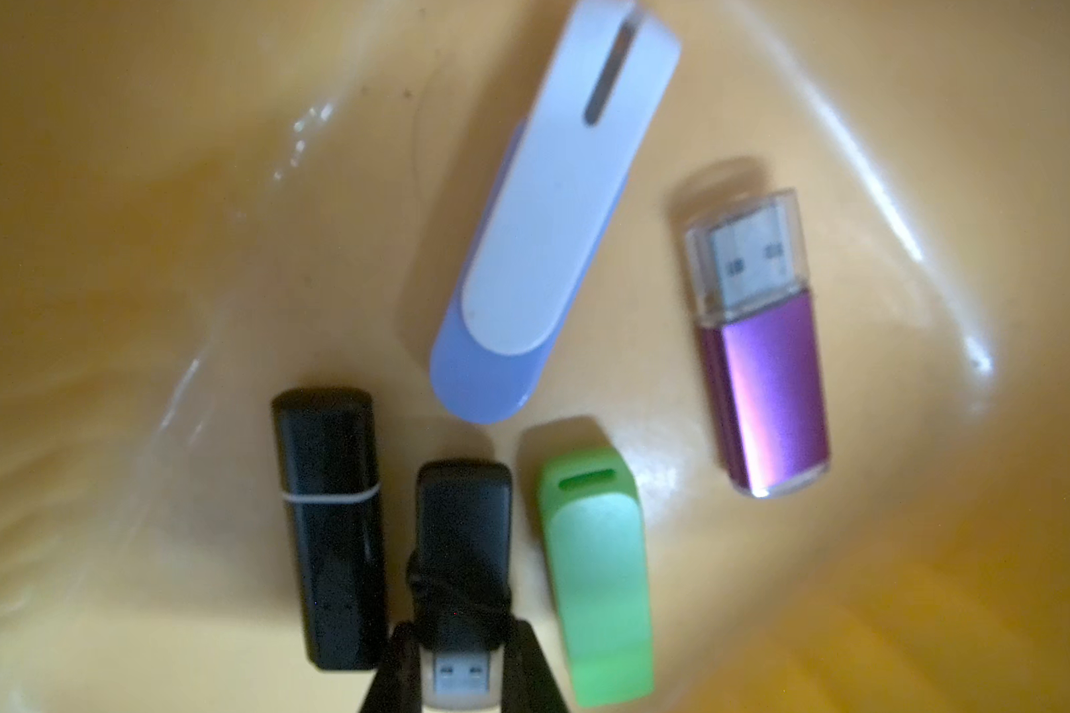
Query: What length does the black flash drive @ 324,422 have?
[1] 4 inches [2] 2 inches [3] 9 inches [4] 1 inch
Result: 2
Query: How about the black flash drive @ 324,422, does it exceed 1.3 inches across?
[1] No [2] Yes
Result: 1
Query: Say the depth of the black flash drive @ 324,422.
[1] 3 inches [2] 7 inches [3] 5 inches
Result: 1
